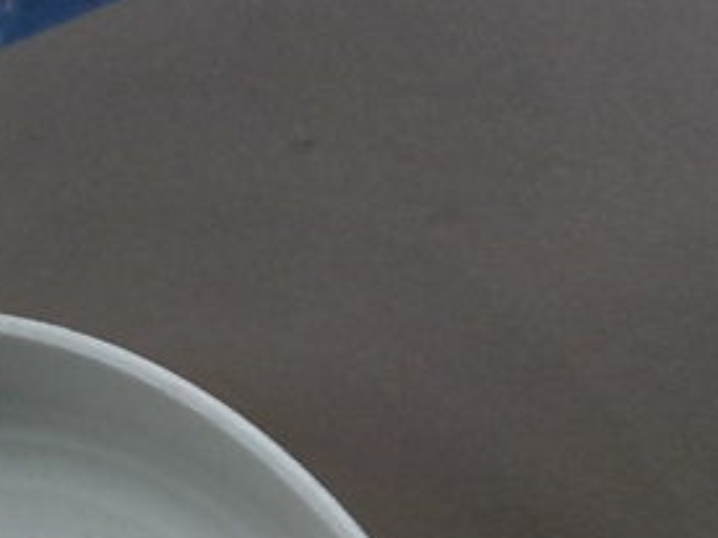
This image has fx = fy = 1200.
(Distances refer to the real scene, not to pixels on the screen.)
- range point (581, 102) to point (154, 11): 0.078 m
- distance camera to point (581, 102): 0.195 m
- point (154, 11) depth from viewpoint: 0.221 m
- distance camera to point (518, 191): 0.196 m
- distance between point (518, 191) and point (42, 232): 0.086 m
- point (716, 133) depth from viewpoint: 0.188 m
